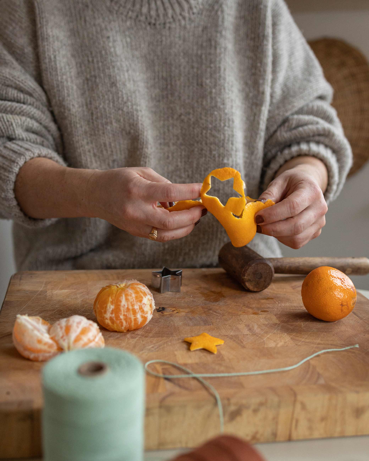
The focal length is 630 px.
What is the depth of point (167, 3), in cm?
86.7
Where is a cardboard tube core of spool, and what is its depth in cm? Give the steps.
Position in the image: (92, 369)
Endpoints: (78, 370), (108, 367)
Apparent size = √((108 - 78)² + (370 - 367)²) = 30 px
Real size ≈ 2.2 cm
Distance from the camera = focal length × real size / apparent size = 630 × 2.2 / 30 = 46.2 cm
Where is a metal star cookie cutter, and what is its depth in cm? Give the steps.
Position in the image: (167, 280)
Endpoints: (151, 278), (181, 281)
Apparent size = √((181 - 151)² + (281 - 278)²) = 30 px
Real size ≈ 3.6 cm
Distance from the camera = focal length × real size / apparent size = 630 × 3.6 / 30 = 75.6 cm
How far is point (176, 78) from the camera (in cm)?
88.2
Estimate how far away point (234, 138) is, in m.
0.875
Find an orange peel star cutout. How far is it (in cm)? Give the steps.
Position in the image: (233, 208)
Endpoints: (213, 170), (251, 240)
Apparent size = √((251 - 213)² + (240 - 170)²) = 80 px
Real size ≈ 8.8 cm
Distance from the camera = focal length × real size / apparent size = 630 × 8.8 / 80 = 69.3 cm
